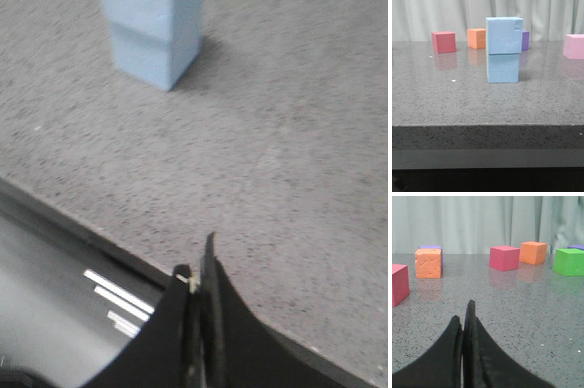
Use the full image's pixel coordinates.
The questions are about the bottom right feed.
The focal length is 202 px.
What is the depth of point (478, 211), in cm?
72.6
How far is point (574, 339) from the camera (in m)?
0.280
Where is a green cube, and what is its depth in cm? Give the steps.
Pixel: (571, 262)
Edges: (568, 276), (573, 248)
Size in pixels = √((573 − 568)² + (276 − 248)²) = 28 px
True size ≈ 7.8 cm
Distance from the camera = focal length × true size ÷ size in pixels = 202 × 7.8 ÷ 28 = 56.3 cm
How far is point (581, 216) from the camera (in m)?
0.778
